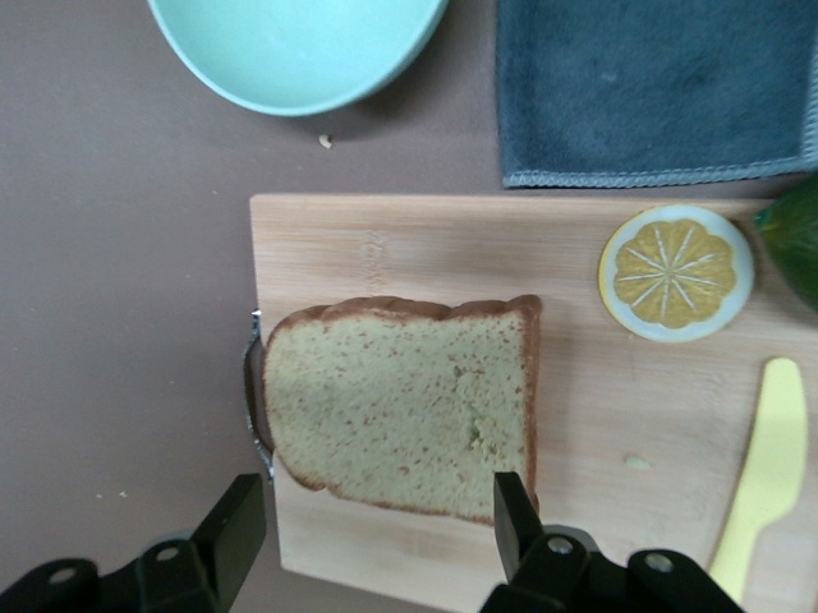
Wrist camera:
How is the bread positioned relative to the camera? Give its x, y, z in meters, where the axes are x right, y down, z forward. [-0.006, 0.046, 0.243]
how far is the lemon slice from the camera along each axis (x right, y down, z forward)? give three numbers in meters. [0.111, -0.014, 0.205]
